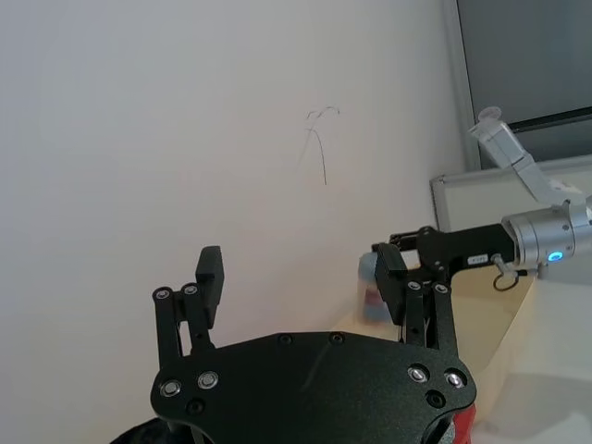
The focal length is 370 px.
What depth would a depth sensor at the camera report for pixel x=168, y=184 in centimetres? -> 47.4 cm
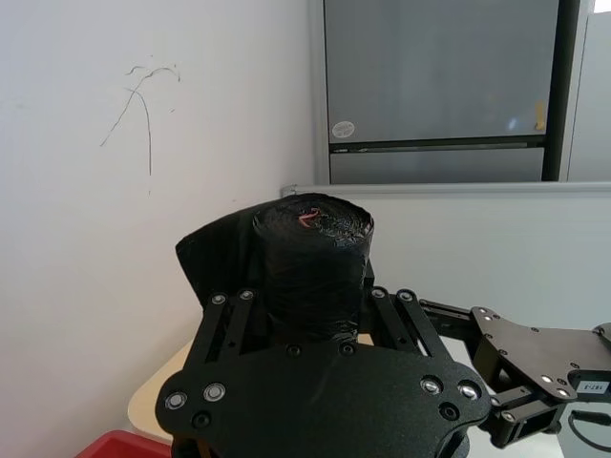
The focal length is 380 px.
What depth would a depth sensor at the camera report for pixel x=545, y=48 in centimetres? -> 103.2 cm
